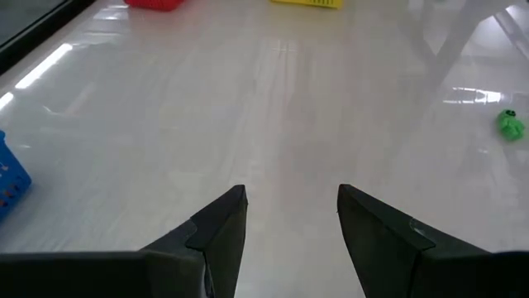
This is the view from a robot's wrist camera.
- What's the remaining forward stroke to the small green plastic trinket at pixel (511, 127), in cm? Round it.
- Approximately 15 cm.
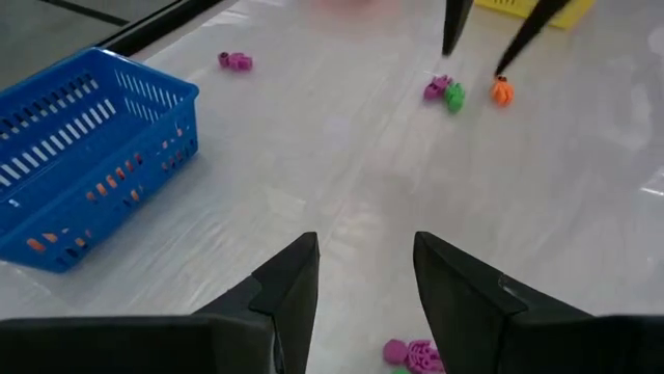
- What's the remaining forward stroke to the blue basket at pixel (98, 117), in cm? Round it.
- Approximately 16 cm.
